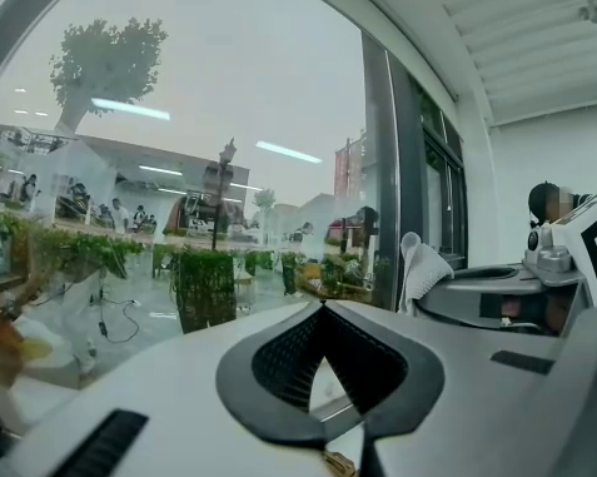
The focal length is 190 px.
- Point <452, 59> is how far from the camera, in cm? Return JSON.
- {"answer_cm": 75.4}
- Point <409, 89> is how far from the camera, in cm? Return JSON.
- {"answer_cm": 71.0}
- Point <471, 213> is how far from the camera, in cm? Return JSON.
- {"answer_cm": 113.5}
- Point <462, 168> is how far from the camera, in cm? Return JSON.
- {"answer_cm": 114.2}
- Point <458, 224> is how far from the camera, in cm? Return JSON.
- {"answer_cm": 115.0}
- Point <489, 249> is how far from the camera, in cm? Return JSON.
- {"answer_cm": 103.1}
